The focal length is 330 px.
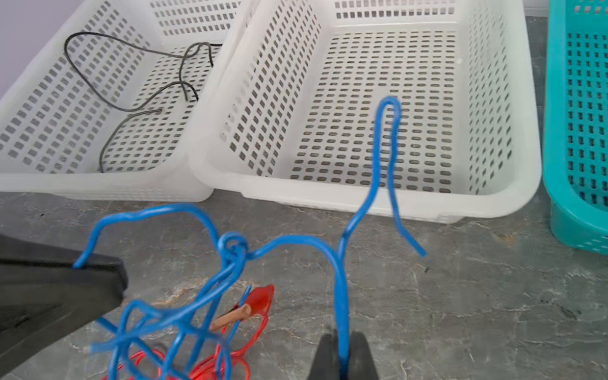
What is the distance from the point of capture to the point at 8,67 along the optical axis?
25.84 inches

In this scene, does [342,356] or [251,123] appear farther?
[251,123]

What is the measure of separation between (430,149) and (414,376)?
19.5 centimetres

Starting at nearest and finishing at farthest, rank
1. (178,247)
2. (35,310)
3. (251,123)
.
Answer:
(35,310), (251,123), (178,247)

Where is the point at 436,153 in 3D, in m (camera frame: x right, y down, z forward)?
(0.138, -0.036, 0.328)

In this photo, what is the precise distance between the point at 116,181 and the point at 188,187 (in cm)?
6.6

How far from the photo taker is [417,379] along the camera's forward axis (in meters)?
0.25

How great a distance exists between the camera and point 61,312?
0.14 m

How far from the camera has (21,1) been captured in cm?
65.5

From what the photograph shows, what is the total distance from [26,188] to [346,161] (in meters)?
0.29

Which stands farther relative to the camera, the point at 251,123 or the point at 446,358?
the point at 251,123

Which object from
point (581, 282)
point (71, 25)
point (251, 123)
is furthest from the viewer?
point (71, 25)

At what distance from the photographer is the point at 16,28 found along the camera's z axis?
0.66 metres

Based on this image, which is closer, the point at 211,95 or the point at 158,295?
the point at 211,95

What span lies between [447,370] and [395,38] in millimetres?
367

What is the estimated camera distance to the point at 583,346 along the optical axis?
0.756 ft

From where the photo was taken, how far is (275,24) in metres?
0.37

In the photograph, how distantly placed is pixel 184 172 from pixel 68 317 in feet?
0.53

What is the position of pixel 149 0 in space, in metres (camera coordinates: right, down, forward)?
(-0.235, -0.275, 0.518)

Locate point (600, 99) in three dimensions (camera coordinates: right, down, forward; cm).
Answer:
(30.9, -8.8, 30.6)

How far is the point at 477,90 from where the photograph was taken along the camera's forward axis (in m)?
0.31

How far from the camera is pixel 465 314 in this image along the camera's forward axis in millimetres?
263

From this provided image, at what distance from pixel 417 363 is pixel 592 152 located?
0.25 m
